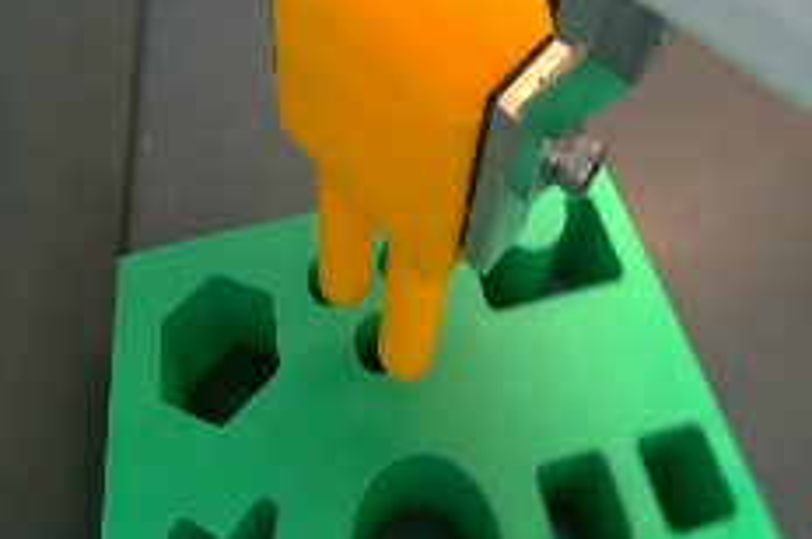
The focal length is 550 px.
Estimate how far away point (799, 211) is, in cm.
30.7
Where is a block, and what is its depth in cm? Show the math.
Pixel: (565, 428)
Edge pixels: (110, 432), (726, 432)
Apparent size = 726 - 110 = 616 px
True size ≈ 23.3 cm
Distance from the camera = focal length · true size / apparent size = 550 · 23.3 / 616 = 20.8 cm
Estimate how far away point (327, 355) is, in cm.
22.3
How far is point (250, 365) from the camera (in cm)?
27.6
